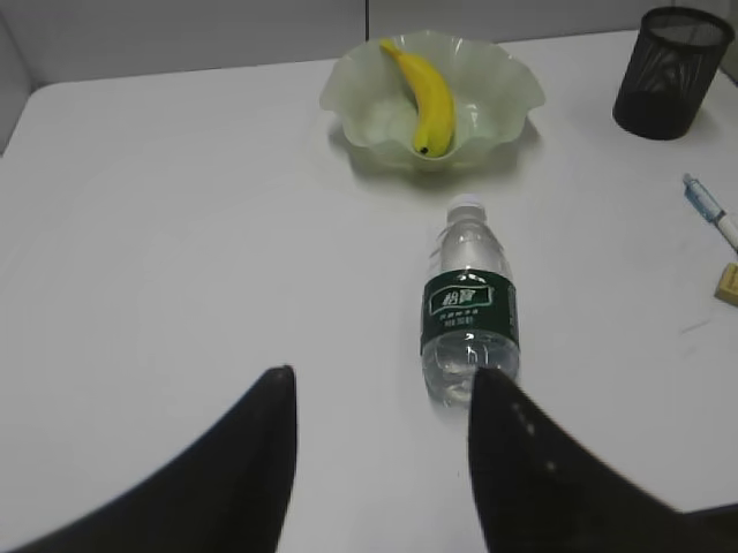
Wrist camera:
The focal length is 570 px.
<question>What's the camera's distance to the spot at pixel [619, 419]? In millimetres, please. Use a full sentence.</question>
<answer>The camera sees the spot at pixel [619, 419] at a depth of 375mm.</answer>
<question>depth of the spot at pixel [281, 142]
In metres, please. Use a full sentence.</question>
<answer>The camera is separated from the spot at pixel [281, 142] by 0.586m.</answer>
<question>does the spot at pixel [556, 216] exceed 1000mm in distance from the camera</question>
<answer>no</answer>
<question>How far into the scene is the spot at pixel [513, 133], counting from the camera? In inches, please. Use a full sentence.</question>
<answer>Along the camera's viewing axis, the spot at pixel [513, 133] is 20.7in out.</answer>
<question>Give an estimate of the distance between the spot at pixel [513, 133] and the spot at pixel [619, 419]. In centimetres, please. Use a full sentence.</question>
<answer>Taking depth into account, the spot at pixel [513, 133] and the spot at pixel [619, 419] are 27.0cm apart.</answer>
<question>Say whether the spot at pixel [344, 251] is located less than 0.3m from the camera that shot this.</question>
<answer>no</answer>
